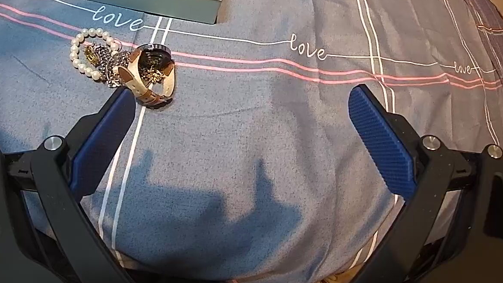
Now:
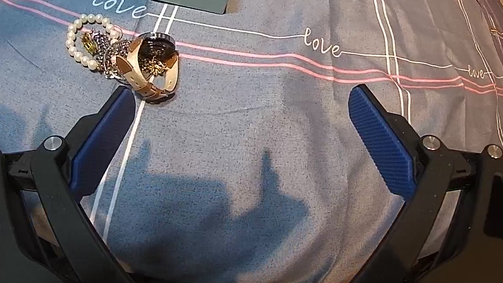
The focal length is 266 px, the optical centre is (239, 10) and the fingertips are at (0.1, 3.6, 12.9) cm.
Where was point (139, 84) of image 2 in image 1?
[140, 91]
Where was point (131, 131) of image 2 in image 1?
[134, 134]
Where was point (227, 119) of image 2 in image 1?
[220, 120]
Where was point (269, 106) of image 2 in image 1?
[259, 107]
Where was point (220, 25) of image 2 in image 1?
[212, 34]
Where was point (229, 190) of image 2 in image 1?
[225, 184]
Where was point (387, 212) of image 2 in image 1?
[375, 204]
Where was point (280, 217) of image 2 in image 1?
[273, 209]
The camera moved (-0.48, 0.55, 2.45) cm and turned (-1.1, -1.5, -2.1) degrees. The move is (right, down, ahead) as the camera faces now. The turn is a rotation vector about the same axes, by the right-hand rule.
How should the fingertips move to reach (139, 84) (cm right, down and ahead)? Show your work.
In image 1: (140, 91)
Lens distortion: too large to triangulate
Estimated depth ≈ 21.0 cm
Right of the camera ≈ -8.6 cm
Down from the camera ≈ 6.4 cm
Offset = (right, down, depth) - fingertips = (-8.6, 6.4, 21.0) - (0.1, 3.6, 12.9) = (-8.7, 2.8, 8.1) cm
Between the fingers? no
